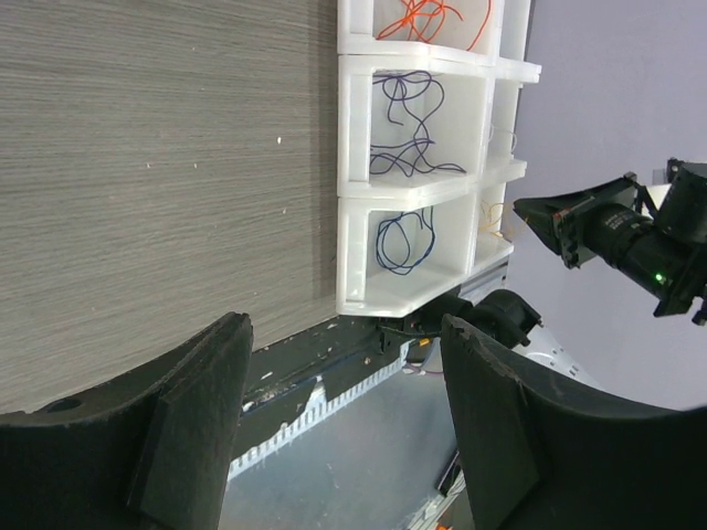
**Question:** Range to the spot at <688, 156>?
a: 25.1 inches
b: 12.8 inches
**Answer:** a

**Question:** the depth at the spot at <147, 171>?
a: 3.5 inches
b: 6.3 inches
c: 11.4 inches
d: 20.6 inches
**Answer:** c

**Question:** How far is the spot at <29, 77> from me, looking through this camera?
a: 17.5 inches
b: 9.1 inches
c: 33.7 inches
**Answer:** b

